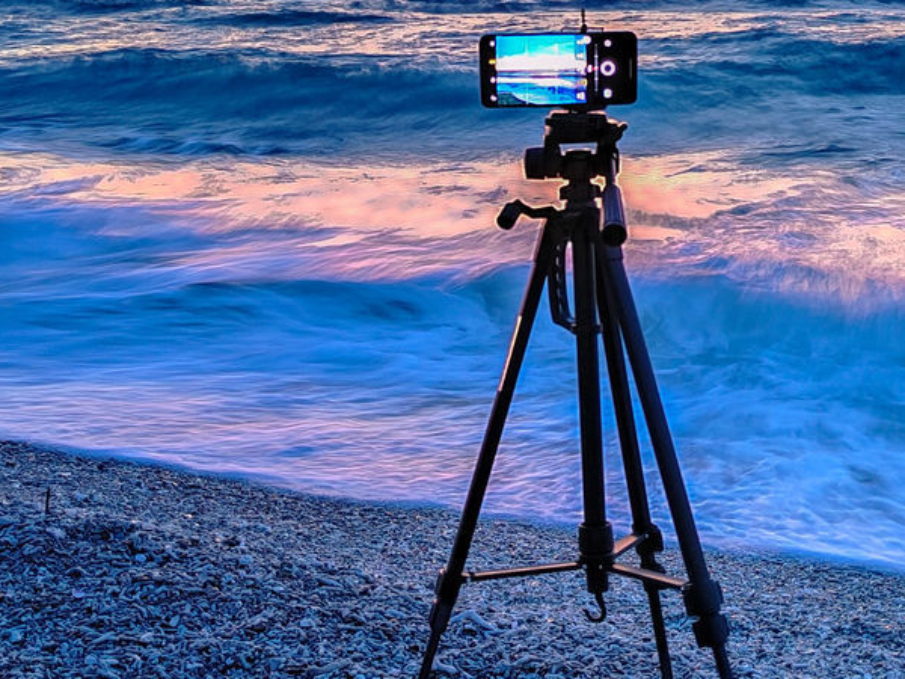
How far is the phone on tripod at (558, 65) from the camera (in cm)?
273.9
